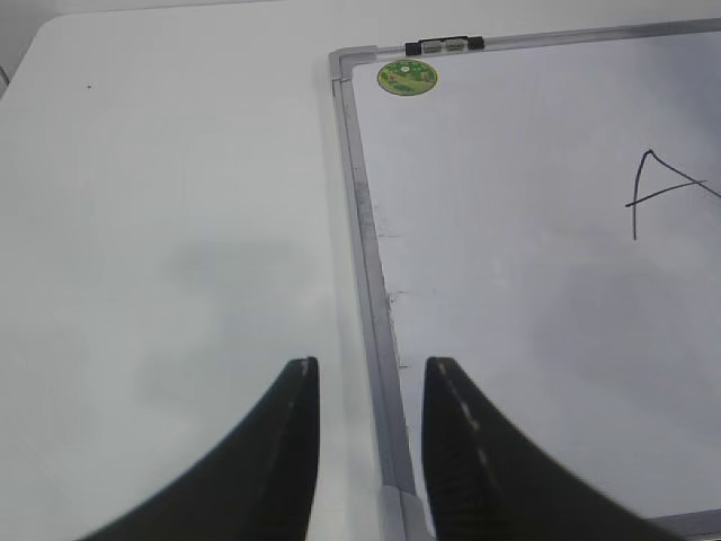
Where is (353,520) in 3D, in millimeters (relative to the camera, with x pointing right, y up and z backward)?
(-4, -132, -275)

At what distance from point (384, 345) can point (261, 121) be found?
23.8 cm

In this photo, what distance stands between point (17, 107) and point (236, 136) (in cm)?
20.6

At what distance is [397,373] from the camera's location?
32.2 centimetres

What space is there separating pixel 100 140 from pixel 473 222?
0.312 meters

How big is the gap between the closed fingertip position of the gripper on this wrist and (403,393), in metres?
0.201

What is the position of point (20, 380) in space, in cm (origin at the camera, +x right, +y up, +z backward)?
(-20.0, -7.5, -32.9)

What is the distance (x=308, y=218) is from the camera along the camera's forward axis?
1.314 feet

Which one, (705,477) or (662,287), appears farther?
(662,287)

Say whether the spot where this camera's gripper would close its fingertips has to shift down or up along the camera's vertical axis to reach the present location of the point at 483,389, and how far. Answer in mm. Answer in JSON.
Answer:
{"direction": "down", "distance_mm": 46}

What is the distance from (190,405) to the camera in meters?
0.316

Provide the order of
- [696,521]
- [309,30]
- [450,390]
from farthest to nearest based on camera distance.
[309,30] → [696,521] → [450,390]

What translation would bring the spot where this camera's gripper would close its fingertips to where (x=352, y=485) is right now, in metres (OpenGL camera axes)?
(-0.007, -0.087, -0.165)

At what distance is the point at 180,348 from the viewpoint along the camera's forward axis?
1.110 feet

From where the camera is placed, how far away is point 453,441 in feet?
0.291

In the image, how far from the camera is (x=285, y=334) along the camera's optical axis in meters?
0.342

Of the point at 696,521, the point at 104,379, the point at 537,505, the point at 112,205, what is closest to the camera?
the point at 537,505

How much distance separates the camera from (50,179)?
1.428 feet

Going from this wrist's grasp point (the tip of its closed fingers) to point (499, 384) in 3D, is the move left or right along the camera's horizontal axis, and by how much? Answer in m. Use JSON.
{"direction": "right", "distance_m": 0.077}

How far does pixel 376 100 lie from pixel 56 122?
0.276 m

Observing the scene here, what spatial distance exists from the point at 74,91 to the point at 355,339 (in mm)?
365

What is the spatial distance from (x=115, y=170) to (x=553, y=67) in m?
0.385

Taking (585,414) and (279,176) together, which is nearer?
(585,414)

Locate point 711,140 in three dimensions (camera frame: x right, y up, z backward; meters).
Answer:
(0.272, 0.087, -0.434)

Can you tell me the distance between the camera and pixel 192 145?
1.493ft

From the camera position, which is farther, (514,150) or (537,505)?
(514,150)

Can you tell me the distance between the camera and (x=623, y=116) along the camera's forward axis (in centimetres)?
45.5
